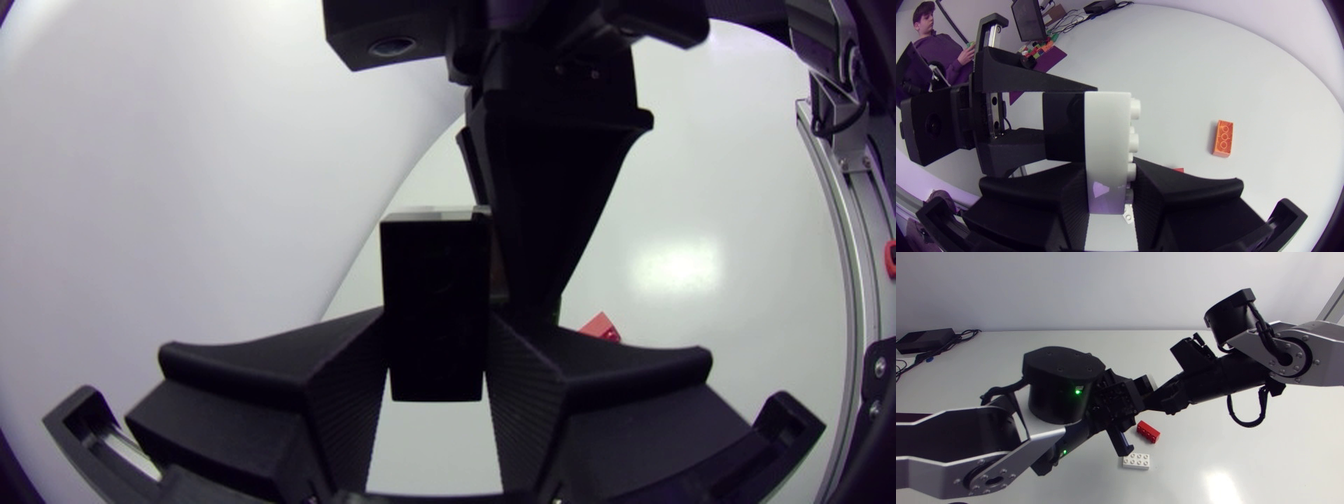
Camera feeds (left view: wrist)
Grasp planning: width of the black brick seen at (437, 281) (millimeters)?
29 mm
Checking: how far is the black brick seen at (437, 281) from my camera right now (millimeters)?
89 mm
